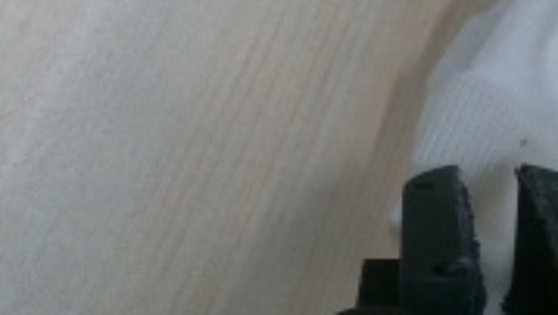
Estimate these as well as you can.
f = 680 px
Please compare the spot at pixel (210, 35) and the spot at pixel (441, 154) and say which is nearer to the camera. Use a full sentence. The spot at pixel (210, 35) and the spot at pixel (441, 154) differ in depth, and the closer of them is the spot at pixel (441, 154).
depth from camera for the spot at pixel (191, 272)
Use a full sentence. From the lens, the spot at pixel (191, 272) is about 11.7 centimeters away.
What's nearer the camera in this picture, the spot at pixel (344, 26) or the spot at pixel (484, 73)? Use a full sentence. For the spot at pixel (344, 26) versus the spot at pixel (484, 73), closer to the camera is the spot at pixel (484, 73).
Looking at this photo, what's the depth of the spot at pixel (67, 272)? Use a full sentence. The distance between the lens and the spot at pixel (67, 272) is 11.6 centimeters.
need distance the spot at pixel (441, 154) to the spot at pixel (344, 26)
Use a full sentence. The vector from the spot at pixel (441, 154) to the spot at pixel (344, 26) has a length of 4.4 centimeters.
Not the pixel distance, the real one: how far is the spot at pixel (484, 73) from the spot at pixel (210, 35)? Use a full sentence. Measured in 3D, the distance from the spot at pixel (484, 73) to the spot at pixel (210, 35) is 5.4 centimeters.
